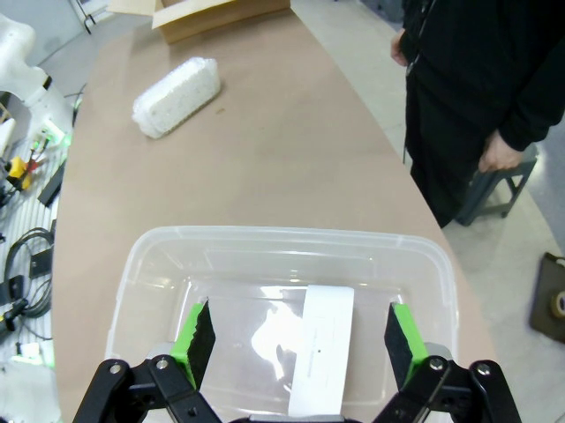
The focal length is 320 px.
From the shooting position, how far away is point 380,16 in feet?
7.318

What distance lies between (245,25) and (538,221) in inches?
60.63

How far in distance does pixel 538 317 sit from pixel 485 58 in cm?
121.0

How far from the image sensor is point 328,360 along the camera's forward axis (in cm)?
27.2

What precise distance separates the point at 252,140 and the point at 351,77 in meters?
1.626

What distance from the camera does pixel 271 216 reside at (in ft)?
1.426

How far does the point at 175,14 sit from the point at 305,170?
1.594ft

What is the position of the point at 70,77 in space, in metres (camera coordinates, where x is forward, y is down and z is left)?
(2.652, -1.513, 2.270)

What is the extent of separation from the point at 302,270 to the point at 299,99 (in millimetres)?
321

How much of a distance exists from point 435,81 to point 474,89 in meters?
0.087

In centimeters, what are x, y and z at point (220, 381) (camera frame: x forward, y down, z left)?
(34.1, 19.2, 7.4)

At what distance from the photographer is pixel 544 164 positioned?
136.8 centimetres

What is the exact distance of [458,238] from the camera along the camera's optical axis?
1274mm

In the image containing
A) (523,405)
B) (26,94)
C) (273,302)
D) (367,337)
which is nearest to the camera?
(367,337)

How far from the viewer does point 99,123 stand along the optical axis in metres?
0.608

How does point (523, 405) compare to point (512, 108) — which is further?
point (523, 405)

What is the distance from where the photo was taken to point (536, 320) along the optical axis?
102.4 centimetres

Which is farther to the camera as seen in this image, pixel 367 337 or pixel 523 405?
pixel 523 405

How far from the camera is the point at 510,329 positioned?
3.460ft

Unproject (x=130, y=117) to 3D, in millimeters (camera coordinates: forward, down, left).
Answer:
(594, -211, 318)

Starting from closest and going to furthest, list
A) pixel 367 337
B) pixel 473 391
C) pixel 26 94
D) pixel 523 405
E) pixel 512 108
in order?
1. pixel 473 391
2. pixel 367 337
3. pixel 512 108
4. pixel 26 94
5. pixel 523 405

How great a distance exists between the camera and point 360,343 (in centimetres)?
34.4

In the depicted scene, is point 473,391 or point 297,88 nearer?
point 473,391
